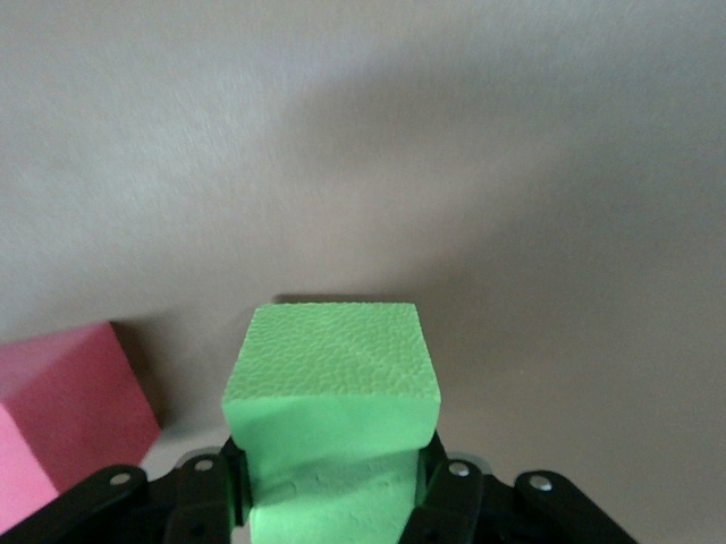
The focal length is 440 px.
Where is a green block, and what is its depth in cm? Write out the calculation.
Pixel: (331, 401)
Opposite edges: (228, 423), (435, 423)
Size in the image = 435 - 228 = 207 px
Real size ≈ 5.8 cm
Depth = focal length * real size / size in the image = 440 * 5.8 / 207 = 12.3 cm
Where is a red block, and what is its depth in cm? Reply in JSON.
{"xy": [76, 416], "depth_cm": 15.3}
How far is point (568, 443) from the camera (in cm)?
20.9
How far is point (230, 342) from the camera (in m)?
0.188
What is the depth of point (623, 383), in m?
0.199
